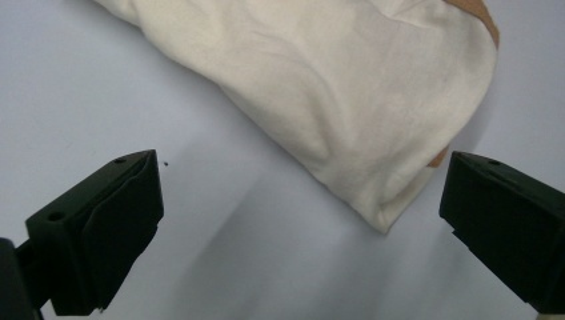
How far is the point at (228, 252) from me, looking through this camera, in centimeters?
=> About 11.4 centimeters.
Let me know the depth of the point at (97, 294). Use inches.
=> About 2.4 inches.
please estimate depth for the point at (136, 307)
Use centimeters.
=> About 10.6 centimeters.
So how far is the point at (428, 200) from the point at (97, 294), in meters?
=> About 0.119 meters.
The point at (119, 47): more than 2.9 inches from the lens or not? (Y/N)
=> Y.
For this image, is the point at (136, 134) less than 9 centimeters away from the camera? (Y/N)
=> N.
